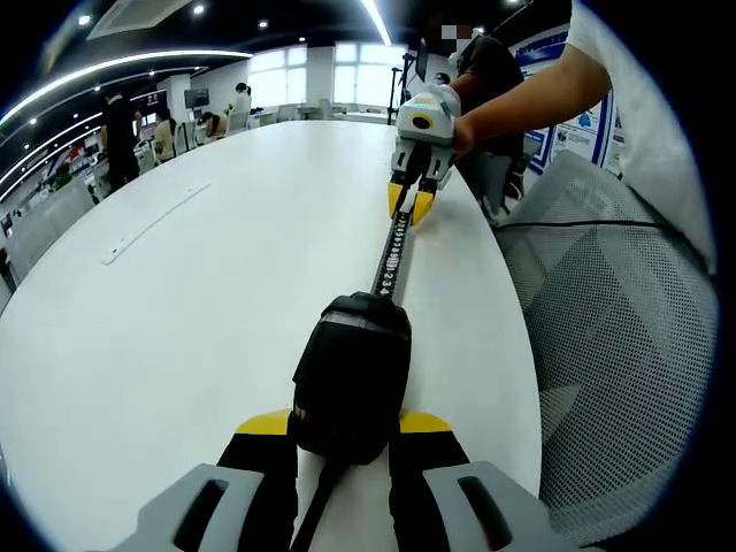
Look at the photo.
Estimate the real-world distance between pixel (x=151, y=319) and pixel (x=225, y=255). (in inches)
4.7 in.
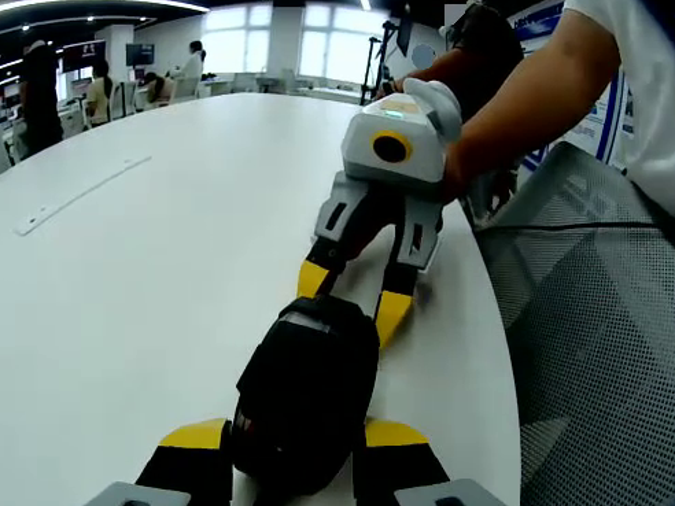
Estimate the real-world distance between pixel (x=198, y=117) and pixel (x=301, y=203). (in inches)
28.5 in.
